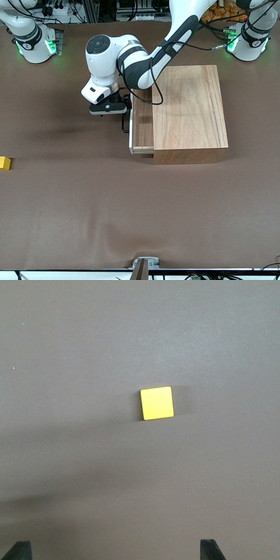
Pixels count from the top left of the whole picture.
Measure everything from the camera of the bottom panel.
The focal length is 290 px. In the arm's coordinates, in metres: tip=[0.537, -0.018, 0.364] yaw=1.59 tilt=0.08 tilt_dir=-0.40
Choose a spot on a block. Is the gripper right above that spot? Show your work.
Block: at (158, 403)
Spot straight below the gripper: (133, 435)
Error right in the image ≈ 0.043 m
Error up in the image ≈ 0.059 m
Image right, in the arm's axes = (cos(yaw), sin(yaw)) = (cos(1.59), sin(1.59)) = (-0.019, 1.000)
Image up, in the arm's axes = (-sin(yaw), cos(yaw)) = (-1.000, -0.019)
Move = error right · image right + error up · image up = 0.043 · (-0.019, 1.000) + 0.059 · (-1.000, -0.019) = (-0.060, 0.042) m
Target = tip + move = (0.537, -0.018) + (-0.060, 0.042) = (0.477, 0.024) m
Distance to move = √((-0.060)² + 0.042²) = 0.073 m
Lined up (within 0.02 m)? 0.073 ≥ 0.02, so no
